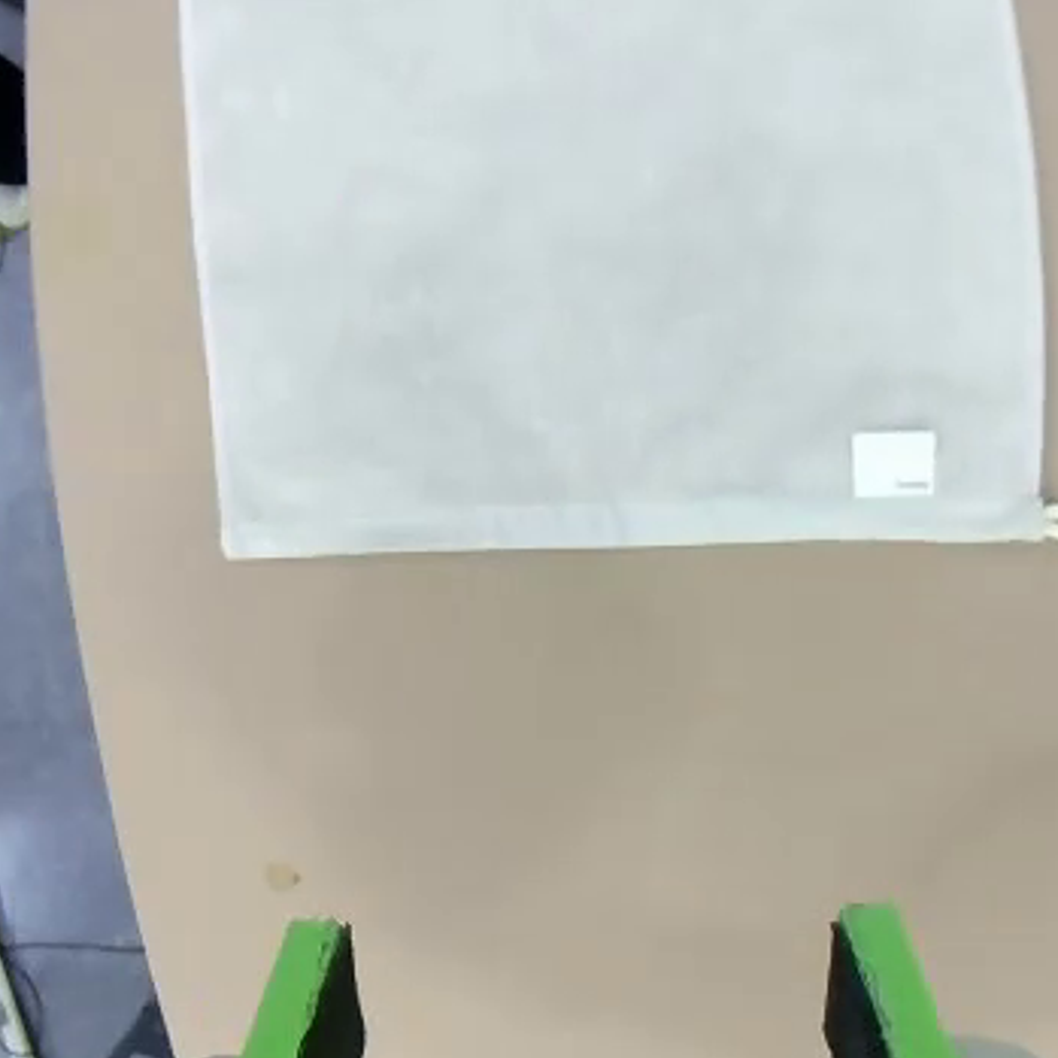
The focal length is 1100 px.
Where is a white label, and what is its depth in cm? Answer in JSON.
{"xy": [889, 459], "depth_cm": 40.9}
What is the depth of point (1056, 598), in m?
0.408
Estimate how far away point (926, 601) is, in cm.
42.1
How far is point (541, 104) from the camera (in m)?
0.400
